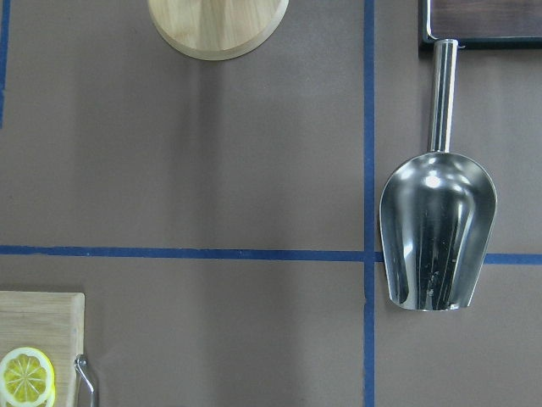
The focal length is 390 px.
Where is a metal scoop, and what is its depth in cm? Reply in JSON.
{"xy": [439, 197], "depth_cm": 33.6}
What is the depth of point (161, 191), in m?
0.406
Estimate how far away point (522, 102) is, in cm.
37.3
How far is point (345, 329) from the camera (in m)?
0.377
